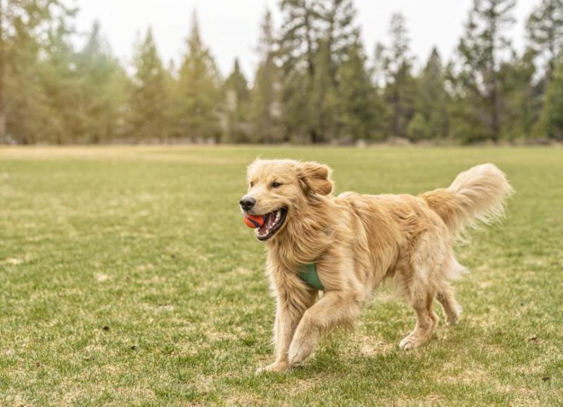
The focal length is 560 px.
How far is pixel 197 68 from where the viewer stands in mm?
75500

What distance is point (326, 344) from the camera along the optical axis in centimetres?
478

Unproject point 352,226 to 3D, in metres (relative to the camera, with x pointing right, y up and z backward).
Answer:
(0.57, -0.19, -4.50)

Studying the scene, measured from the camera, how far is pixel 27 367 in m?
4.17

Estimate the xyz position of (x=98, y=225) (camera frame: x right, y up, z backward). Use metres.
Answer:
(-3.75, -0.45, -11.40)

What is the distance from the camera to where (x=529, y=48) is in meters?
61.2

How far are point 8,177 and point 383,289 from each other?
842 inches

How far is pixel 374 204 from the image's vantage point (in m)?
4.88

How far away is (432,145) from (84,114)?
45539 millimetres

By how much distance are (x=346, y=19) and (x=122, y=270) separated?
6450cm

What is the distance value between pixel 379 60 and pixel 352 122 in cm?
1211

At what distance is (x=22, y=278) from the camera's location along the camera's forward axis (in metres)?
7.03

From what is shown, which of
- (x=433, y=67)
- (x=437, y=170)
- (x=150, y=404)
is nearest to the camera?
(x=150, y=404)

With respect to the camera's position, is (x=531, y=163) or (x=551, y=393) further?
(x=531, y=163)

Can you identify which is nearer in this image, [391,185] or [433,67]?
[391,185]

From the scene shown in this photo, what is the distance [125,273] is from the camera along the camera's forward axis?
733 cm

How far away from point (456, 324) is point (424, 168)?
2208 cm

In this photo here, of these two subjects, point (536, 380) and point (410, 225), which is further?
point (410, 225)

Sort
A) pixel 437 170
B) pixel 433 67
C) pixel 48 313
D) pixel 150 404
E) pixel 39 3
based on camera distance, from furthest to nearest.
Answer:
pixel 433 67
pixel 39 3
pixel 437 170
pixel 48 313
pixel 150 404

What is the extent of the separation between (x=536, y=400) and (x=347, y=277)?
1496mm

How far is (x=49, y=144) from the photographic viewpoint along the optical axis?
76875 mm

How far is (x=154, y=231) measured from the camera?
10773 millimetres

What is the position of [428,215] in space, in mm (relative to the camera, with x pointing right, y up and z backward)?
(1331, -108, -5027)
